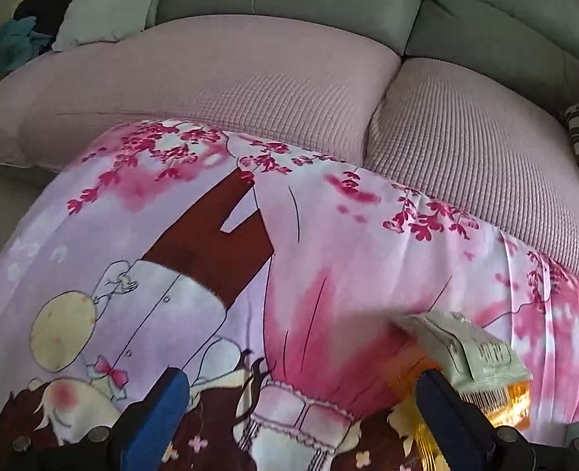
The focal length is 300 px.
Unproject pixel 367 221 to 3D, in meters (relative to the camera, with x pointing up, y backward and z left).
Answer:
(0.012, -0.242, -0.063)

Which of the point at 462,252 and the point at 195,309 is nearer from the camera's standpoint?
the point at 195,309

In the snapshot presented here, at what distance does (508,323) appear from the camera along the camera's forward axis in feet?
0.64

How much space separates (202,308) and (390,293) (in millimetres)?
130

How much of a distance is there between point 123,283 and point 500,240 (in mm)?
334

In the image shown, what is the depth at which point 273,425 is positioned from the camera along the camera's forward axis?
5.91 inches

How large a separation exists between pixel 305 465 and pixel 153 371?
10.7cm

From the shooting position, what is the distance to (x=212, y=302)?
18.6cm

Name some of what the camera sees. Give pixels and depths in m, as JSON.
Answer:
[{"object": "pink cartoon-printed cloth", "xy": [252, 255], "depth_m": 0.210}]

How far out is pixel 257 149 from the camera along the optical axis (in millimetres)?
289

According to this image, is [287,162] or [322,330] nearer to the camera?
[322,330]

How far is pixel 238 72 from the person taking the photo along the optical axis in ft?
1.39

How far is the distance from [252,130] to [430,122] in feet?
0.78

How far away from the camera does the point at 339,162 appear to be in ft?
0.96

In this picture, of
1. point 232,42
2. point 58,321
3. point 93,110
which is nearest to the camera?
point 58,321

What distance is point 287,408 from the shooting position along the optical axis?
15.6cm

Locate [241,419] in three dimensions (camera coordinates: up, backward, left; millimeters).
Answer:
(-105, -150, 29)

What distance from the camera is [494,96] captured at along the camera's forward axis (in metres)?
0.47
